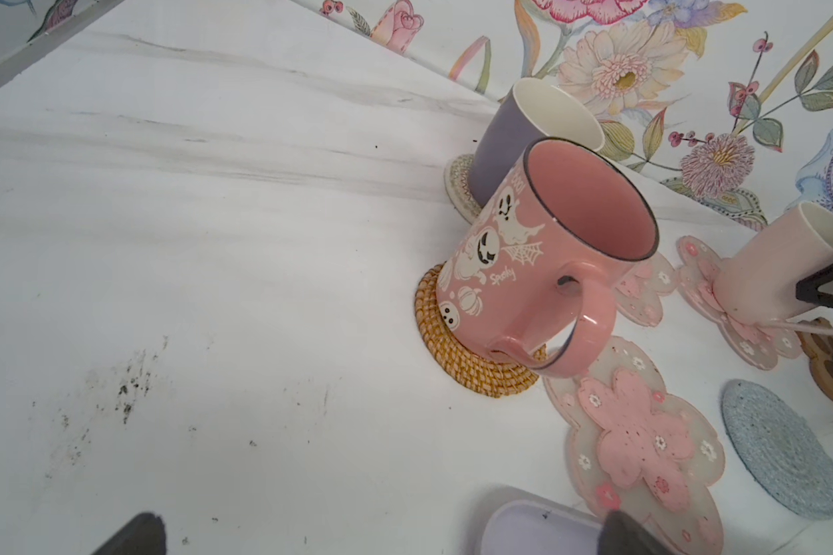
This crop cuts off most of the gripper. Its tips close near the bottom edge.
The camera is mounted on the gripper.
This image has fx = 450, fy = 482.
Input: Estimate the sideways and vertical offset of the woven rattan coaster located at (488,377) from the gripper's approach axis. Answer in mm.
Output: Shift 76 mm right and 103 mm down.
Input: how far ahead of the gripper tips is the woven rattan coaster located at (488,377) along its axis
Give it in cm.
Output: Roughly 18.6 cm ahead of the tips.
